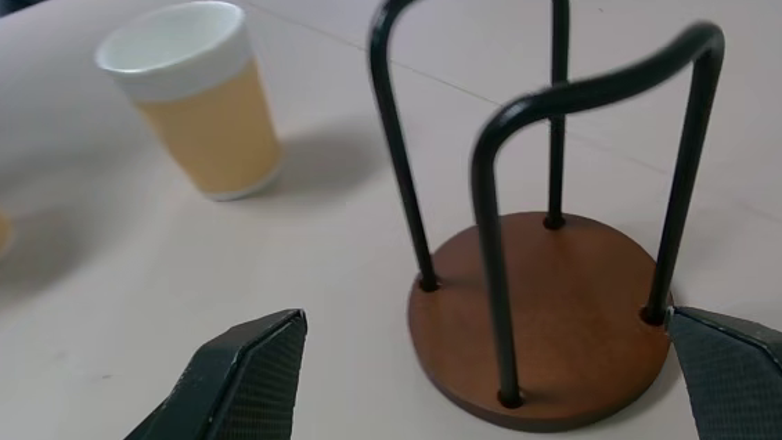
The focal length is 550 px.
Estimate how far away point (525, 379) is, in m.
0.196
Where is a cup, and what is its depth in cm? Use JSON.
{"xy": [183, 64], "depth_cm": 25.2}
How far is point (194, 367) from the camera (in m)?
0.072
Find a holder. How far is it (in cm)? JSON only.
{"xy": [587, 347], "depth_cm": 20.1}
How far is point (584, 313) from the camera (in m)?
0.213
